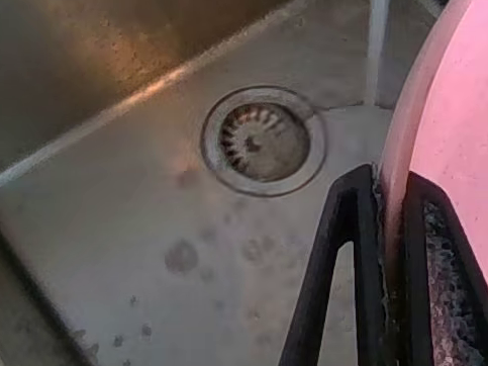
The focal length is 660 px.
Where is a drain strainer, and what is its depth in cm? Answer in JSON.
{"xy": [261, 133], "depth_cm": 60.3}
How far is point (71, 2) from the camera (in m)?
0.473
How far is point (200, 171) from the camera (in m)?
0.583
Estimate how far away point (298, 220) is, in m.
0.575
